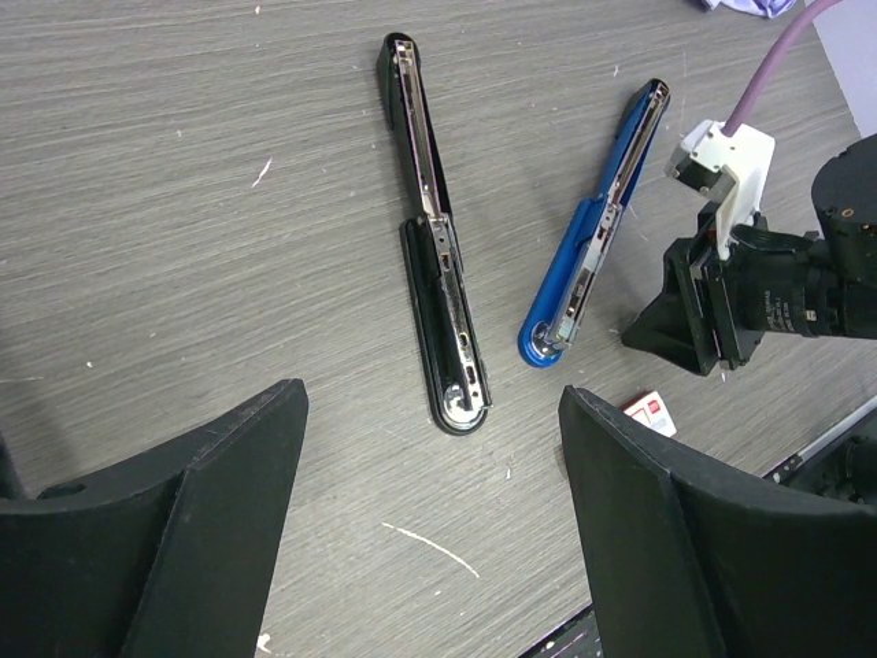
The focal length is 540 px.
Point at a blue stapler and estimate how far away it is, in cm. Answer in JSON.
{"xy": [552, 322], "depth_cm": 39.8}
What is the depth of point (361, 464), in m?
0.35
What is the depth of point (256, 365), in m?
0.34
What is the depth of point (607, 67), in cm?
49.6
